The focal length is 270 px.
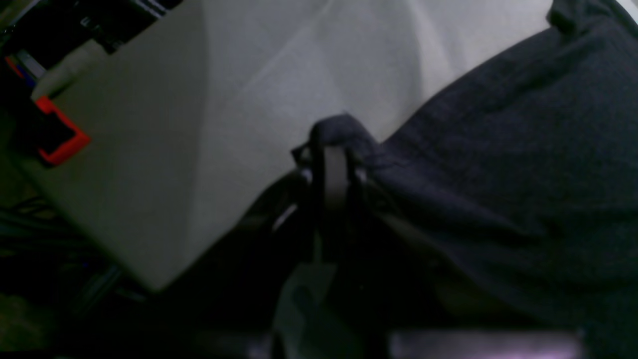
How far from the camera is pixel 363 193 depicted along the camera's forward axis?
0.090 m

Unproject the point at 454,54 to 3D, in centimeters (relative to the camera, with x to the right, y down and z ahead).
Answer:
(11.9, -11.8, 24.7)

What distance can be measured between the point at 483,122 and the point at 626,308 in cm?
16.2

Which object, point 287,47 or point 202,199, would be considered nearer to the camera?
point 202,199

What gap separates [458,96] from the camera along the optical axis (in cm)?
22.7

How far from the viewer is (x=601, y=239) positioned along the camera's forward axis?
196 millimetres

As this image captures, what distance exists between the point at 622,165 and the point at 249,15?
1.132ft

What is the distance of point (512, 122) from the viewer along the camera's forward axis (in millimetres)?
224

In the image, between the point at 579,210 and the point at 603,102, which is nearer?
the point at 579,210

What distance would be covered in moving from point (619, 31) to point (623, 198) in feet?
0.643

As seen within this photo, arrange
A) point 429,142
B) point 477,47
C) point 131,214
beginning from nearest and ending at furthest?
1. point 131,214
2. point 429,142
3. point 477,47

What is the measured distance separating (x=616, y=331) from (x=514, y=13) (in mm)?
288

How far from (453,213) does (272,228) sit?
0.158 metres

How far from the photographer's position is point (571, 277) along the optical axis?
185 mm

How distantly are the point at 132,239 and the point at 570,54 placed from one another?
1.316 ft

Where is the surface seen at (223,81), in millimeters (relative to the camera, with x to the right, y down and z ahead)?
(-82, -82, 218)

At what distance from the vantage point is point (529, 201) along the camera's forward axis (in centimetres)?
20.1

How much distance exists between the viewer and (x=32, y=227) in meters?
0.528

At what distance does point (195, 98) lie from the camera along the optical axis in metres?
0.211

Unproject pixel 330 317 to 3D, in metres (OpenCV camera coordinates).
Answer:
(0.003, 0.079, 0.158)

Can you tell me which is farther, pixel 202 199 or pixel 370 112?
pixel 370 112

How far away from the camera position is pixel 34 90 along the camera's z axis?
0.669 feet

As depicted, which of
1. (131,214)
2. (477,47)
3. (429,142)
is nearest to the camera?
(131,214)
